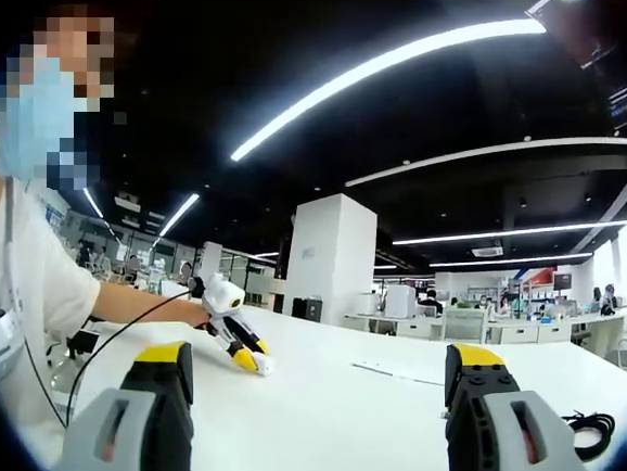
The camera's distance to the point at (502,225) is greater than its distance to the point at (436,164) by 3 feet.
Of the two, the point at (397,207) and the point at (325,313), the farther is the point at (397,207).
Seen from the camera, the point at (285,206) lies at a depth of 15 feet.
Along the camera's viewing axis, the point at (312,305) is 10 feet out.
